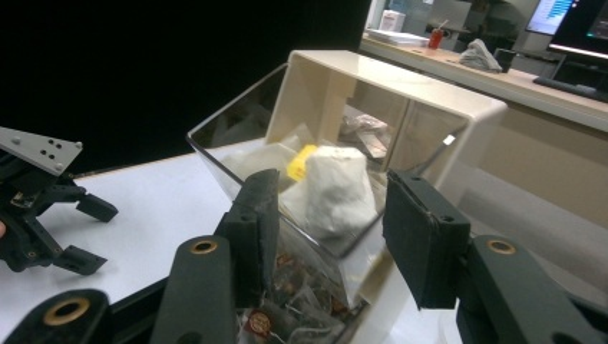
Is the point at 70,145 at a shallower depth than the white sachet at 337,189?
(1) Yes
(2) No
(2) No
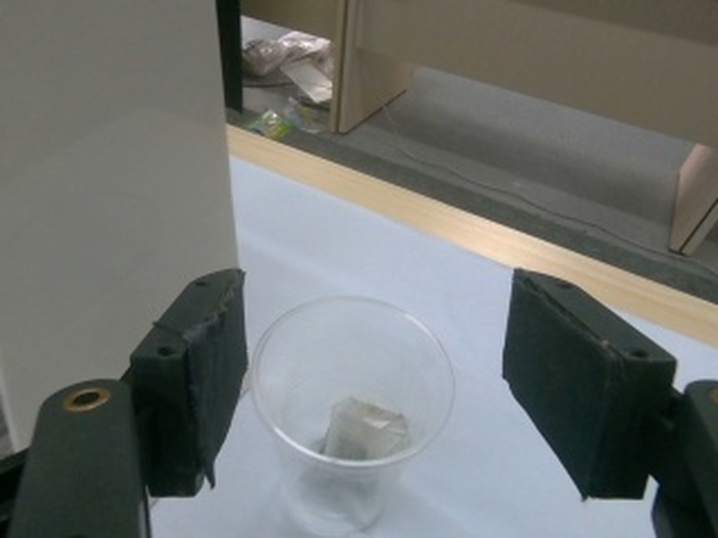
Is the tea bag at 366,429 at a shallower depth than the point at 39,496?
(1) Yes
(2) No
(2) No
